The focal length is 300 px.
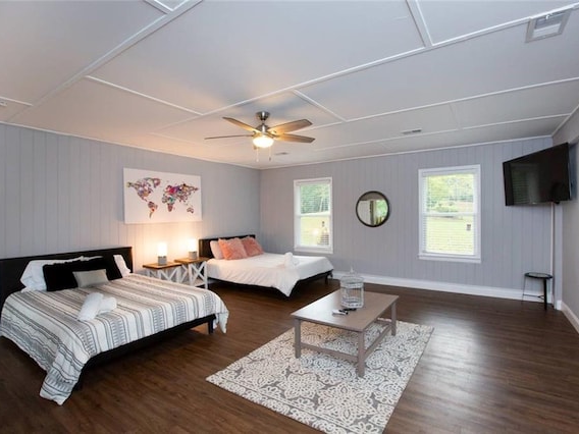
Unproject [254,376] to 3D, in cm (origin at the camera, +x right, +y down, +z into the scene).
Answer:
(-31, 142, 272)

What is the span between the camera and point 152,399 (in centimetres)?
244

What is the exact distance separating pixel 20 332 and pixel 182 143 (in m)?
3.05

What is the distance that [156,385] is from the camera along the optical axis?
264cm

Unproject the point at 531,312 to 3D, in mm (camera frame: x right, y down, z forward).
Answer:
(3429, 1348, 4162)

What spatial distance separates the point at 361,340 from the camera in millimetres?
2630

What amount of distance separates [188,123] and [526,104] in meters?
3.84

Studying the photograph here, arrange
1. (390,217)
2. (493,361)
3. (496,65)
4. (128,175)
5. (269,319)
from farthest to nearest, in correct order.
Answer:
(390,217) → (128,175) → (269,319) → (493,361) → (496,65)

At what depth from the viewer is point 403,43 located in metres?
2.02

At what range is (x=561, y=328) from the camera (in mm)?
3574

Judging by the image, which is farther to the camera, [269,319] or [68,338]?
[269,319]

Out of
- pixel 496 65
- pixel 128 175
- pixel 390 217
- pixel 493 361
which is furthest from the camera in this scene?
pixel 390 217

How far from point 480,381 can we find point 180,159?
18.1 feet

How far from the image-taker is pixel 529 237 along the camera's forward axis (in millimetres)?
4678

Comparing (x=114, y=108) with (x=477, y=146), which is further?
(x=477, y=146)

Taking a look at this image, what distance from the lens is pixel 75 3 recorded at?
167 cm

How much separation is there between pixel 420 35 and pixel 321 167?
189 inches

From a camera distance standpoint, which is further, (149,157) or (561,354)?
(149,157)

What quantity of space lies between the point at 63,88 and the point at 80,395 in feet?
8.61

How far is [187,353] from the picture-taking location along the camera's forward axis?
3241mm

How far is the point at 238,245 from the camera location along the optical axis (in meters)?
6.29

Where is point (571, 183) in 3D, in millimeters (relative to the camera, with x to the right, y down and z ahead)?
(3520, -414, 3652)

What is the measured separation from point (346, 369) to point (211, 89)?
285 cm
